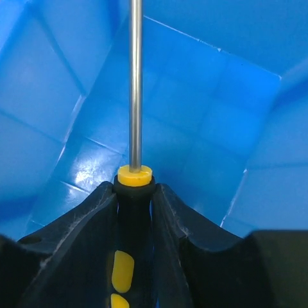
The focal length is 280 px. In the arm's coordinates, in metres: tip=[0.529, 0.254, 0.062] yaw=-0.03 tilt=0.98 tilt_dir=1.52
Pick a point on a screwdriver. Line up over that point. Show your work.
Screwdriver: pixel (134, 128)
Going straight down, the gripper lands at: (133, 187)
Gap right in the picture ≈ 0.000 m
Gap up in the picture ≈ 0.027 m
Picture right, in the arm's axes = (cos(yaw), sin(yaw)) = (cos(-0.03), sin(-0.03)) = (1.000, -0.030)
Picture up, in the arm's axes = (-sin(yaw), cos(yaw)) = (0.030, 1.000)
Move = gap right × picture right + gap up × picture up = 0.000 × (1.000, -0.030) + 0.027 × (0.030, 1.000) = (0.001, 0.027) m
Goal = tip + move = (0.529, 0.254) + (0.001, 0.027) = (0.530, 0.281) m
Distance to move = √(0.001² + 0.027²) = 0.027 m
Lined up to begin with (within 0.02 m)? 0.027 ≥ 0.02, so no
